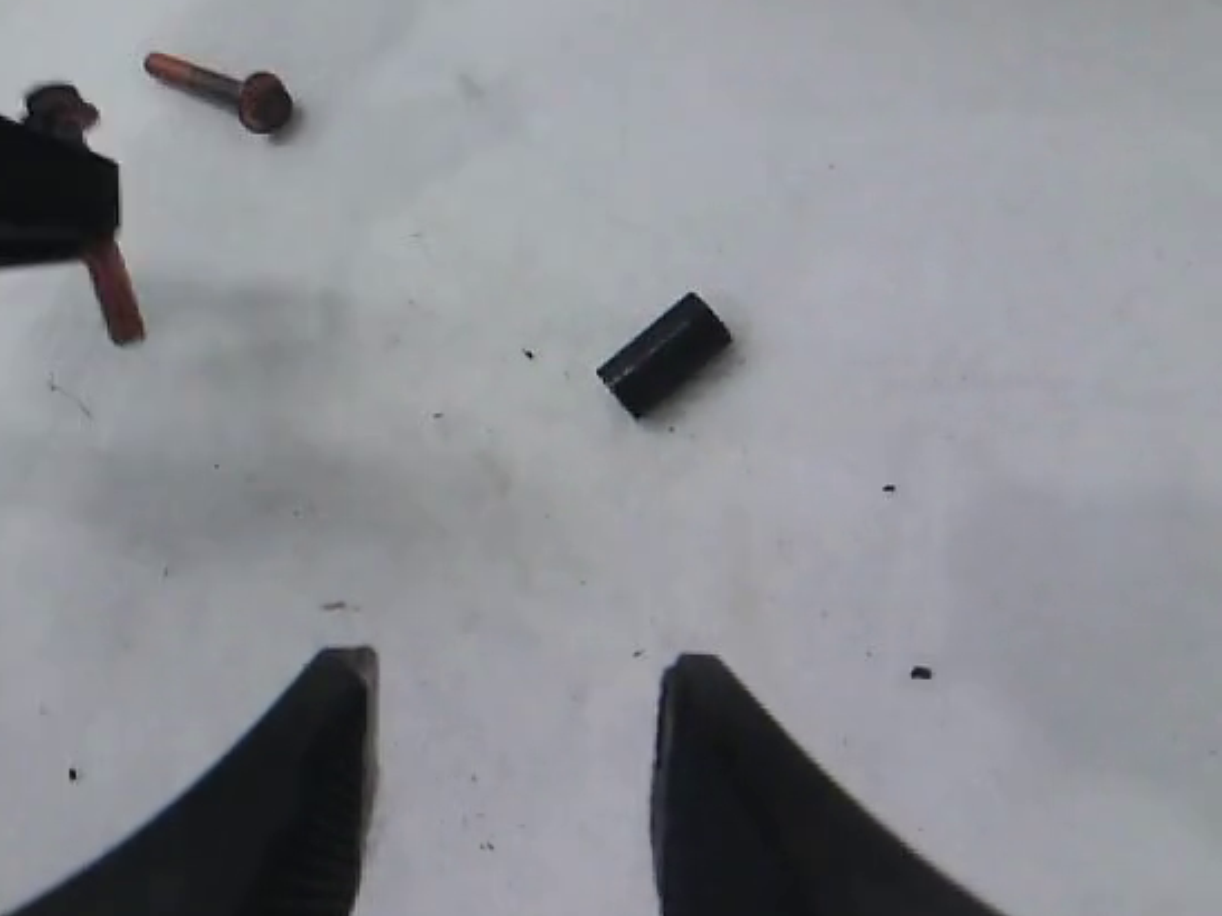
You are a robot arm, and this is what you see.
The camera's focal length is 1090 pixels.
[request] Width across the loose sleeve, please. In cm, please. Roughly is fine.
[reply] 2
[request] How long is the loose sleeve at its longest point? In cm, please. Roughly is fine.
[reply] 3
